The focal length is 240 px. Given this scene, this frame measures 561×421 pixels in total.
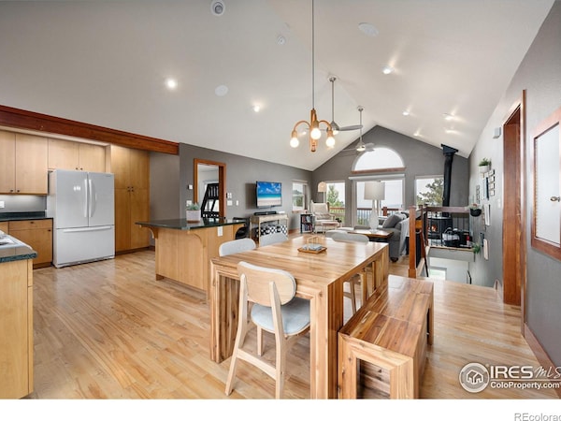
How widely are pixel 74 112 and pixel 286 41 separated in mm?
3350

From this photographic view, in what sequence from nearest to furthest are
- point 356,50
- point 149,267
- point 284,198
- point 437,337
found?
point 437,337
point 356,50
point 149,267
point 284,198

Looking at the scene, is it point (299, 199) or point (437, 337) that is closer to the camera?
point (437, 337)

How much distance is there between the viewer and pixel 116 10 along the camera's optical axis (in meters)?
2.51

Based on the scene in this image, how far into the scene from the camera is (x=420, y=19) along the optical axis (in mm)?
2005

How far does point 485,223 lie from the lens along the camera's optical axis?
12.5 ft

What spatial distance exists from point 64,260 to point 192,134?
3.19 metres

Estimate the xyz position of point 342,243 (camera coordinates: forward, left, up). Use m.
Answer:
(2.36, -0.60, -0.32)

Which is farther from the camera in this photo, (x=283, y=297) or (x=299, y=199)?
(x=299, y=199)

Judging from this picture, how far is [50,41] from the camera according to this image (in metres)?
2.56

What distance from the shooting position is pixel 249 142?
602cm

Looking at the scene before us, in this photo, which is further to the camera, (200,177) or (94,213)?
(200,177)

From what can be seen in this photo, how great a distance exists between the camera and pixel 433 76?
9.47 feet

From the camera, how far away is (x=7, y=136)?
3684 mm

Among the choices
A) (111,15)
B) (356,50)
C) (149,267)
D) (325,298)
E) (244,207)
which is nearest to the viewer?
(325,298)

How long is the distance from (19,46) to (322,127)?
18.1 feet

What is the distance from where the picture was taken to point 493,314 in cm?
247

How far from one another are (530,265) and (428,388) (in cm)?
130

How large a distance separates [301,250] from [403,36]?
7.37 ft

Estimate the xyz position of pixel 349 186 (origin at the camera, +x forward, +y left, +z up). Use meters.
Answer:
(8.84, -2.48, 0.87)

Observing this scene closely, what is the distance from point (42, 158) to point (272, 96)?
4.23 metres

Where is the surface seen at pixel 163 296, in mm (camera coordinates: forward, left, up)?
(2950, 1462, -1062)

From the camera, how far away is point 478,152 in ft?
15.4
